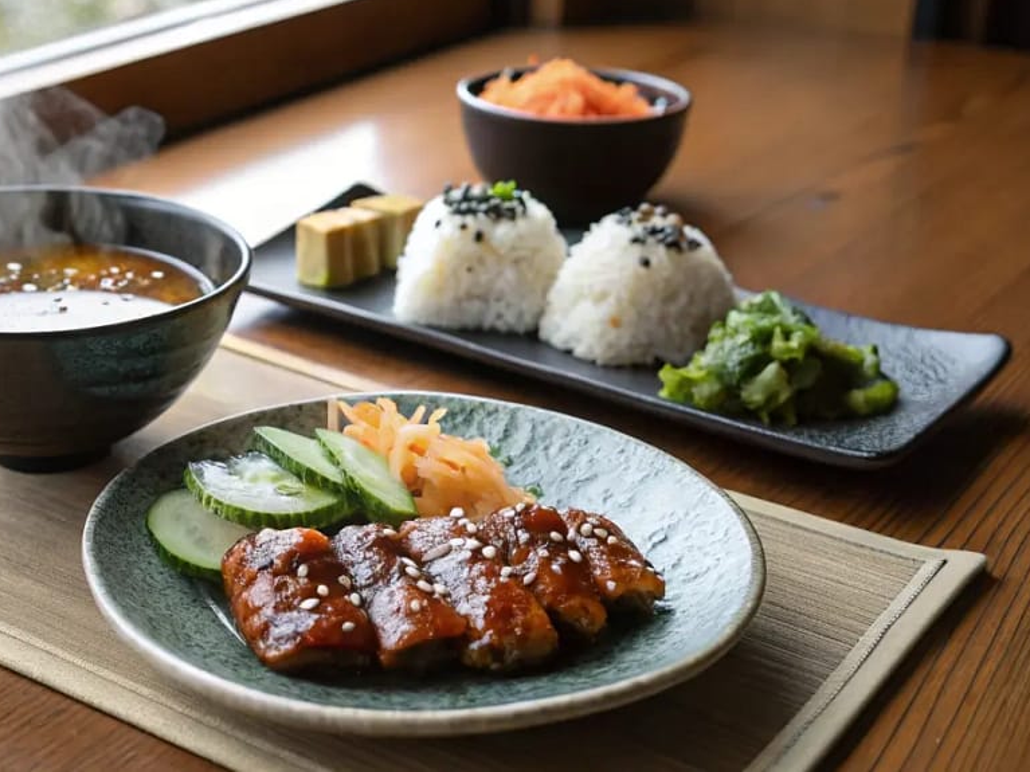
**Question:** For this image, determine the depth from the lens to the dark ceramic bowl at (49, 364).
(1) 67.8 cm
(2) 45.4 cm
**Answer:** 1

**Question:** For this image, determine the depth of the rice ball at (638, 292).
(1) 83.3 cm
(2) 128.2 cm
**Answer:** 1

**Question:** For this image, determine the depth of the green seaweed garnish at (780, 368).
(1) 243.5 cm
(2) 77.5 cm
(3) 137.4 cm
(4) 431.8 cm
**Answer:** 2

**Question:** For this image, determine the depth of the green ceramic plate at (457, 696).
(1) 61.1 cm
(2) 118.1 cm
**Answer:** 1

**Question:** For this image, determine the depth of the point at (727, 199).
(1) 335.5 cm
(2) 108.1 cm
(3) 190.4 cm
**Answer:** 2

